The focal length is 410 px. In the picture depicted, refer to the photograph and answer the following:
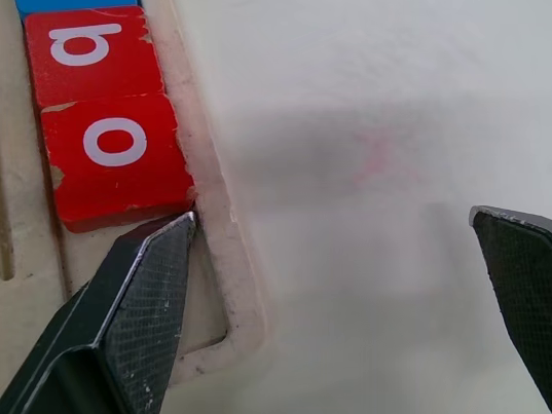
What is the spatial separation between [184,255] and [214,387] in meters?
0.030

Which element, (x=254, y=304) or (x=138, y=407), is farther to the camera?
(x=254, y=304)

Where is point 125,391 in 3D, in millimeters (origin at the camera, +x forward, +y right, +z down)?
(62, -23, 28)

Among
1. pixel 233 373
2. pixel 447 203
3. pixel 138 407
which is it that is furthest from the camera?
pixel 447 203

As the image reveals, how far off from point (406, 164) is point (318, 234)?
0.130 ft

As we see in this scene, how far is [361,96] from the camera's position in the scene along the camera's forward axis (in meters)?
0.133

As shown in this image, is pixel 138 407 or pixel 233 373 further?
pixel 233 373

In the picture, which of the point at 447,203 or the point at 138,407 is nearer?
the point at 138,407

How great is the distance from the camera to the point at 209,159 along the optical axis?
10.8cm

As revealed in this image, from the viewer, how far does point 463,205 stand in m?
0.123

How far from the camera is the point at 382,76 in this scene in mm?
140

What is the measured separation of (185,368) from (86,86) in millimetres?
74

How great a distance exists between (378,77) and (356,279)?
73 millimetres

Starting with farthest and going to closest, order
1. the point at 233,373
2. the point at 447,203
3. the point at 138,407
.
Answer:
the point at 447,203 > the point at 233,373 > the point at 138,407

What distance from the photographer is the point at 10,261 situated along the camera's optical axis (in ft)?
0.295

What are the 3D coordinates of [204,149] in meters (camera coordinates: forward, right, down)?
(0.108, -0.019, -0.015)

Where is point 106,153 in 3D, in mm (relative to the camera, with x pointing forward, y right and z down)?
(98, -41, -13)

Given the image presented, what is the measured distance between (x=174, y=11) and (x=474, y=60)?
11.1 cm

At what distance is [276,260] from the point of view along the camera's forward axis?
10.4 cm

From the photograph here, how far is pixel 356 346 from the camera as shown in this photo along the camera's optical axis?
101mm

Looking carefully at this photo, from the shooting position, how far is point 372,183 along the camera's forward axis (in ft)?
0.394

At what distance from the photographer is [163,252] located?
8.0 cm
